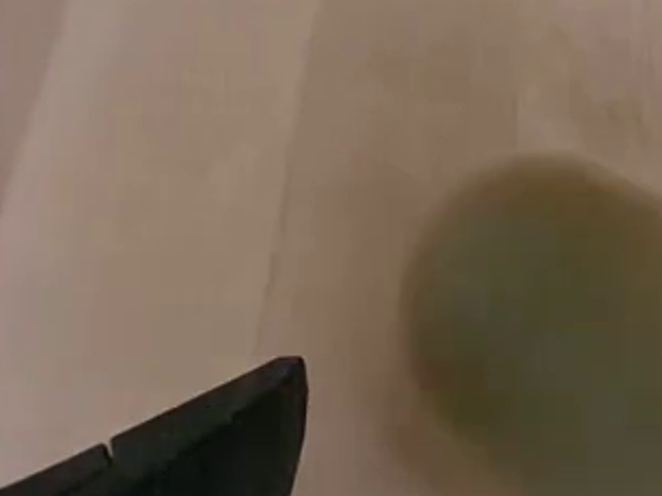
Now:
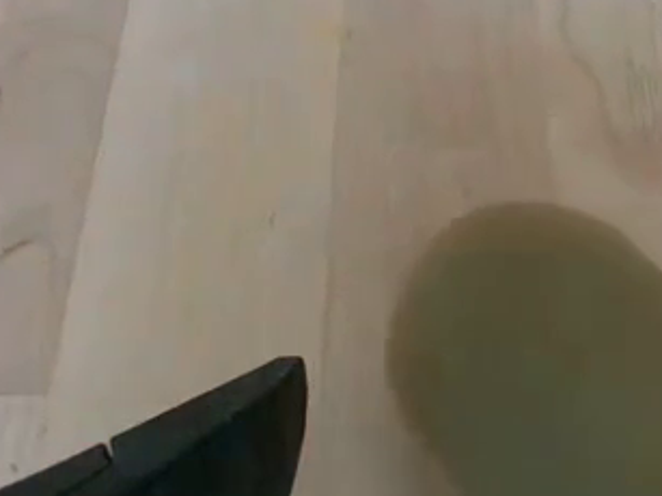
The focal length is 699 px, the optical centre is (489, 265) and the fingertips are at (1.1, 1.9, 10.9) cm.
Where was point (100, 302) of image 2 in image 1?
[41, 203]
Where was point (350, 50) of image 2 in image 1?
out of view
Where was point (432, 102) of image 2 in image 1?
[410, 44]
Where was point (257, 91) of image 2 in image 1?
[231, 10]
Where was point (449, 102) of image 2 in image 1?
[427, 47]
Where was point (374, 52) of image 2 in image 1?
out of view
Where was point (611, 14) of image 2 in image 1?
out of view
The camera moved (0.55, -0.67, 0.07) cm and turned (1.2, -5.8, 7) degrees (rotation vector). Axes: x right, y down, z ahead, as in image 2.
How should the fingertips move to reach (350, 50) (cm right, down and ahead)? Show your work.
In image 1: out of view, so can't triangulate
Depth by eye: about 16.2 cm
Right of the camera = (x - centre x) * depth / focal length = (350 - 489) * 16.2 / 699 = -3.2 cm
Down from the camera = (y - centre y) * depth / focal length = (50 - 265) * 16.2 / 699 = -5.0 cm
Offset = (right, down, depth) - fingertips = (-3.2, -5.0, 16.2) - (1.1, 1.9, 10.9) = (-4.3, -6.9, 5.3) cm
Would the fingertips close on that exact spot? no
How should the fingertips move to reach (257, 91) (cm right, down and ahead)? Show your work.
In image 1: (231, 10)
Lens distortion: small
With the camera's turn undone = (231, 10) rotated by (-1.2, 5.8, -7) degrees = (283, 62)
Shift in y = 62 - 91 = -29 px
Pixels from centre = 62 - 265 = -203 px
Depth = (focal length * move down - pixels from centre * move ahead) / shift = (699 * (-0.67) - (-203) * 0.07) / (-29) = (-468.33 - (-14.21)) / (-29) = -454.12 / (-29) = 15.7 cm
Right of the camera = (x - centre x) * depth / focal length = (257 - 489) * 15.7 / 699 = -5.2 cm
Down from the camera = (y - centre y) * depth / focal length = (91 - 265) * 15.7 / 699 = -3.9 cm
Offset = (right, down, depth) - fingertips = (-5.2, -3.9, 15.7) - (1.1, 1.9, 10.9) = (-6.3, -5.8, 4.8) cm
Would the fingertips close on that exact spot? no
